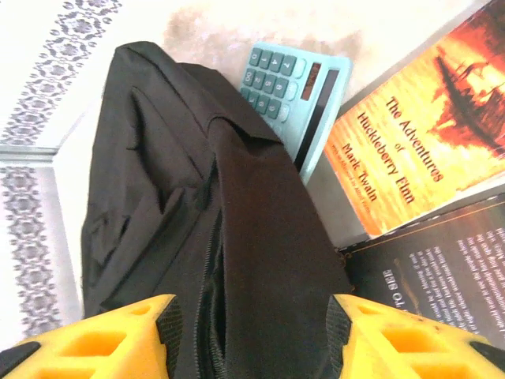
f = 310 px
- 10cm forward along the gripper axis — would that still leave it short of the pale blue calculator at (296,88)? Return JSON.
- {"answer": true}
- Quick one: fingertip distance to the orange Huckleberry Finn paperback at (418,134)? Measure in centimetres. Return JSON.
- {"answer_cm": 20.0}
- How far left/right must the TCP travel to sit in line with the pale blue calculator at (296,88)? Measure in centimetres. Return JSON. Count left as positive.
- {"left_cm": -4.2}
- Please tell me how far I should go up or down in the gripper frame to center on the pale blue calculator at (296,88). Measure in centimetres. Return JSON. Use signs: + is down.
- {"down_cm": -3.4}
